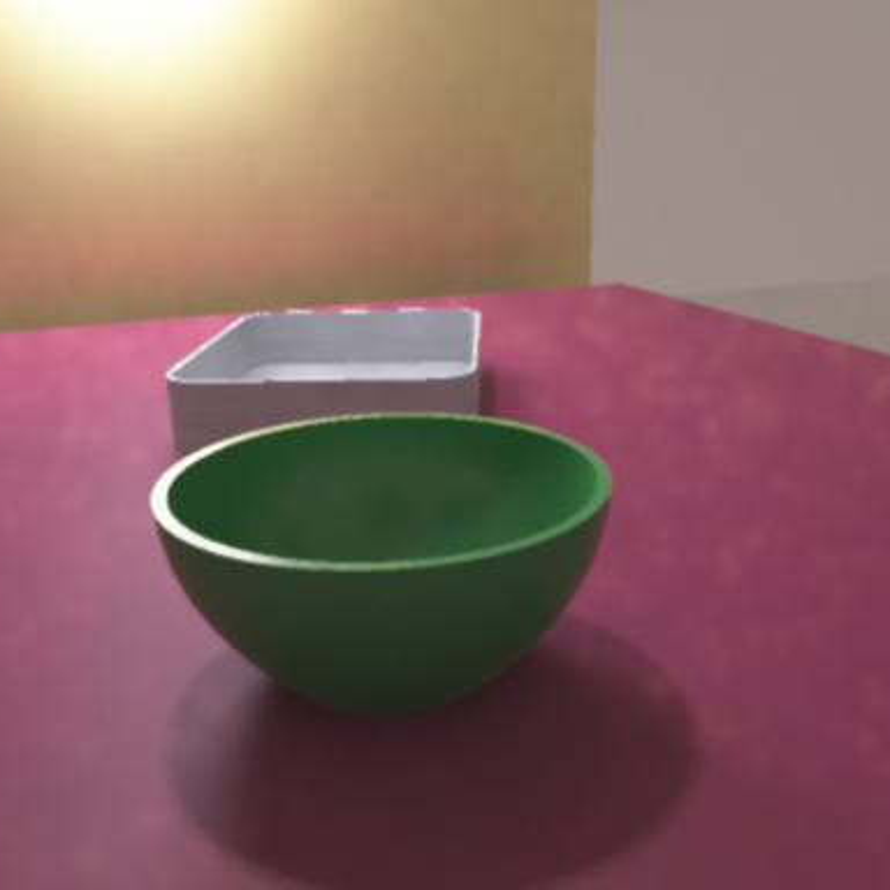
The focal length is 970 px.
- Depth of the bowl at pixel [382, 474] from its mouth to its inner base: 65mm
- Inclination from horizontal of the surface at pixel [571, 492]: 77 deg
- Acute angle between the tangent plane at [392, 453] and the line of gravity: 13 deg
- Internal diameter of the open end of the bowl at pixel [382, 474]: 142mm
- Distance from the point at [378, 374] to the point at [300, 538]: 376mm
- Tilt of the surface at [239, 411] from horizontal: 90 deg
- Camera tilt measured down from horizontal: 18 deg
